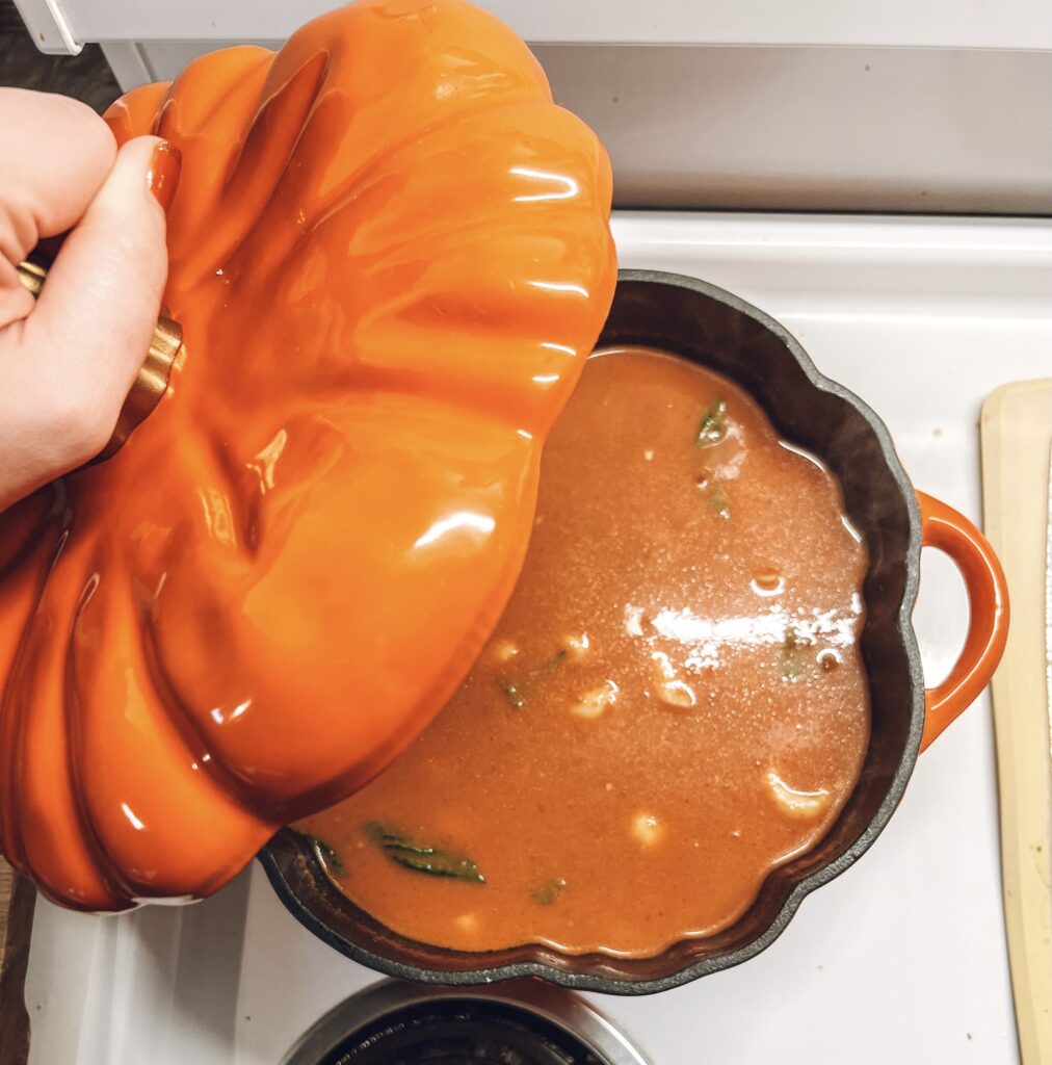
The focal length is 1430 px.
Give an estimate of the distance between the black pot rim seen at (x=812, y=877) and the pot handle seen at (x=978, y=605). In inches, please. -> I'd say 4.4 inches.
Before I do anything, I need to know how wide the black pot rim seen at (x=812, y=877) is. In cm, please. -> About 21.9 centimetres, judging by the image.
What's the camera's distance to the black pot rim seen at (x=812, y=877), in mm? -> It's 470 millimetres away.
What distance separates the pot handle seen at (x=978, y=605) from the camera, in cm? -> About 50.1 centimetres from the camera.
